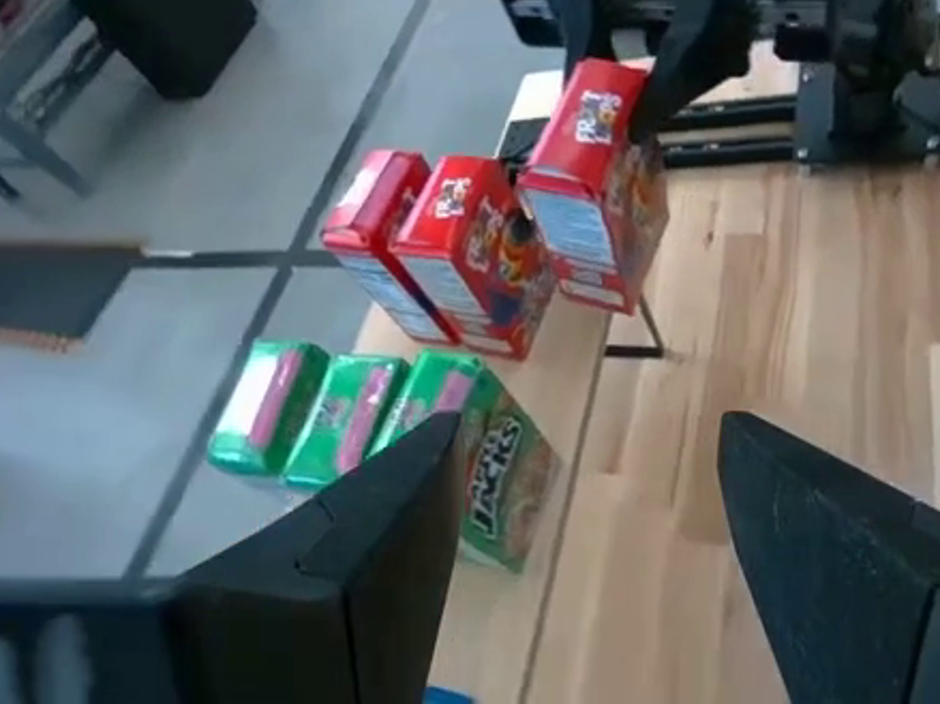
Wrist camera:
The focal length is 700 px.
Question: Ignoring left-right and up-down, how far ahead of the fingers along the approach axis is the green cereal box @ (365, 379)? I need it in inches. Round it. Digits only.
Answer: 9

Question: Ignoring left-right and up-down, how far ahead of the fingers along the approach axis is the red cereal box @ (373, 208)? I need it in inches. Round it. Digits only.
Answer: 13

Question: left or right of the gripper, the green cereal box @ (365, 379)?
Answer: left

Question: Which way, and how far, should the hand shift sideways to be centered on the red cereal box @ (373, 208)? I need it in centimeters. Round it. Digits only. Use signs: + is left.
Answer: 11

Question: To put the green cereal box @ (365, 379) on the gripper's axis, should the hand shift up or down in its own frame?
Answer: down

